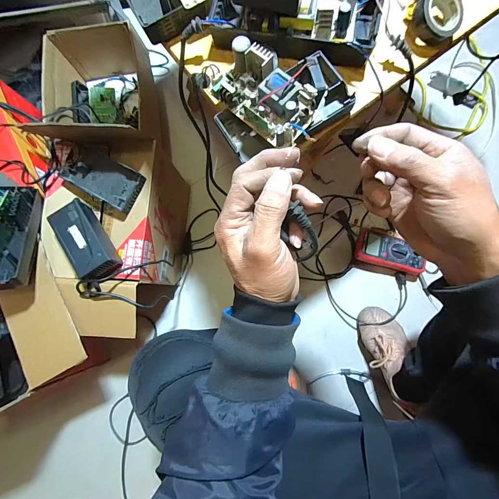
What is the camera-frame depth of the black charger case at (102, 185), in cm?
60.8
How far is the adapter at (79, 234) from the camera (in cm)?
57.4
